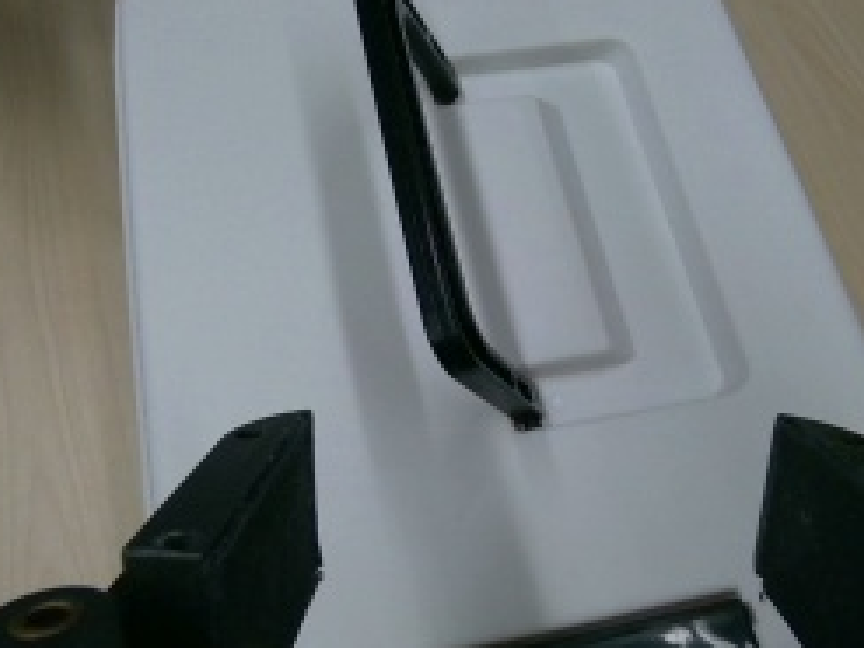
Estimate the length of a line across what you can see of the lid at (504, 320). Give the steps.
Physical size: about 17.5 cm
Edge pixels: (140, 412), (822, 241)
Size in pixels = sqrt((822 - 140)^2 + (412 - 241)^2) = 703 px
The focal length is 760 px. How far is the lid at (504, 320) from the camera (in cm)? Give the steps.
Depth = focal length * physical size / size in pixels = 760 * 17.5 / 703 = 18.9 cm
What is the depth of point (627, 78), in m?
0.216
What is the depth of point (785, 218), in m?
0.199
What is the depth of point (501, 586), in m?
0.163
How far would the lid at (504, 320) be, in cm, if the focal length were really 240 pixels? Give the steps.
Depth = focal length * physical size / size in pixels = 240 * 17.5 / 703 = 6.0 cm
